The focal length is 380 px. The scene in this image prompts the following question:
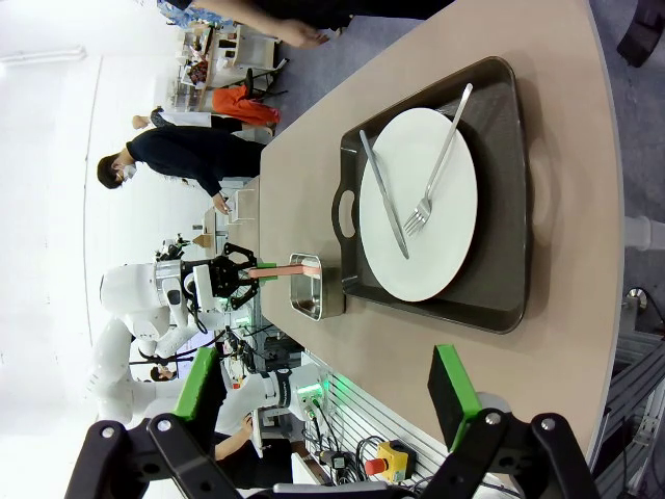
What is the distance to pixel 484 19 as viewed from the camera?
0.371 metres

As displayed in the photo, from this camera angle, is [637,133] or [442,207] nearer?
[442,207]

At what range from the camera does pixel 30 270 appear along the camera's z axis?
3435mm

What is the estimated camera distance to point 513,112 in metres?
0.353

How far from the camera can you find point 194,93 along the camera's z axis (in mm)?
4428

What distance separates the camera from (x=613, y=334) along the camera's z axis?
0.856 ft

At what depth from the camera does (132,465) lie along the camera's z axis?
86mm

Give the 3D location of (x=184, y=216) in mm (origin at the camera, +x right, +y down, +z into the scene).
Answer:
(-1827, -485, 4361)

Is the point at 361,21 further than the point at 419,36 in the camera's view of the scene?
Yes

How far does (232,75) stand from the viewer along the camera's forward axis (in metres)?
4.108

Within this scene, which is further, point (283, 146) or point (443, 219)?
point (283, 146)

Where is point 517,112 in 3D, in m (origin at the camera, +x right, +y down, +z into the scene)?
(0.181, -0.141, 0.322)

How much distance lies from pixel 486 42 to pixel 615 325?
0.343 meters

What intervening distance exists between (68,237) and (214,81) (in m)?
2.601

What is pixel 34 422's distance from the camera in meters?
3.321

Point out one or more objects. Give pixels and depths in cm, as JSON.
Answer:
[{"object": "plate", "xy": [442, 237], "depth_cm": 45.0}]

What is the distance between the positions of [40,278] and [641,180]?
17.076ft

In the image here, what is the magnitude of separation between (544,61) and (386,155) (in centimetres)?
28.5
